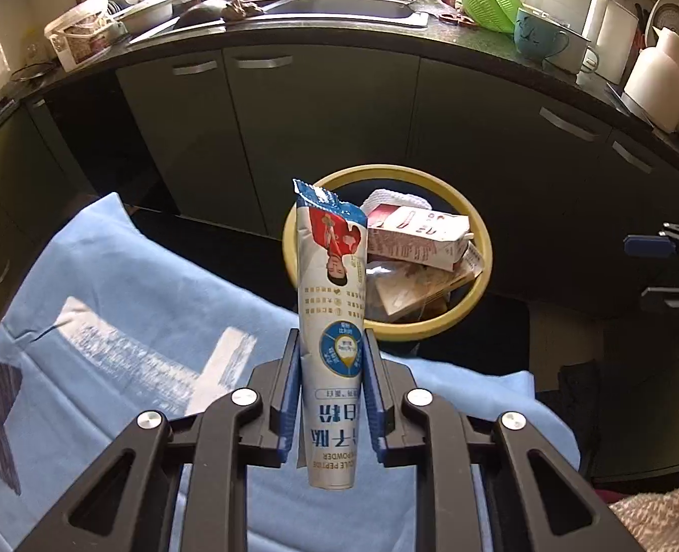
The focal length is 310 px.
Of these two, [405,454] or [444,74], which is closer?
[405,454]

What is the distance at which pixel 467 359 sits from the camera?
0.886m

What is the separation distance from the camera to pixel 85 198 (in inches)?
49.09

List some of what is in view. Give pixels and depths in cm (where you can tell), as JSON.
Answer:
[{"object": "sachet", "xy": [332, 296], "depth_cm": 10.9}, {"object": "bin", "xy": [477, 231]}]

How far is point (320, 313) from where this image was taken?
10.7 centimetres

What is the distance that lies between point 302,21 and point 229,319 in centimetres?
55.1

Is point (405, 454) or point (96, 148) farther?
point (96, 148)

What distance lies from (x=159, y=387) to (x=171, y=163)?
89.6 cm

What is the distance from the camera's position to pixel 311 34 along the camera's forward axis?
0.429 meters

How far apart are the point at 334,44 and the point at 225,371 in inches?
21.15

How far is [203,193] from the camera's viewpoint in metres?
0.945

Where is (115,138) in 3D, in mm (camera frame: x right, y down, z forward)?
(-784, -474, 798)

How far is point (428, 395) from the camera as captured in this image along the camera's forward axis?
0.260 feet

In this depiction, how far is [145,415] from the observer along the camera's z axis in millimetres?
65

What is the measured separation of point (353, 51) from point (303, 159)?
0.312 metres

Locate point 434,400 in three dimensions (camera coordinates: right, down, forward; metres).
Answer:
(0.026, 0.034, 0.078)

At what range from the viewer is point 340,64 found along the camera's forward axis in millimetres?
476

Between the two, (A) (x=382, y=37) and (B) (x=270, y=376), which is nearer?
(B) (x=270, y=376)
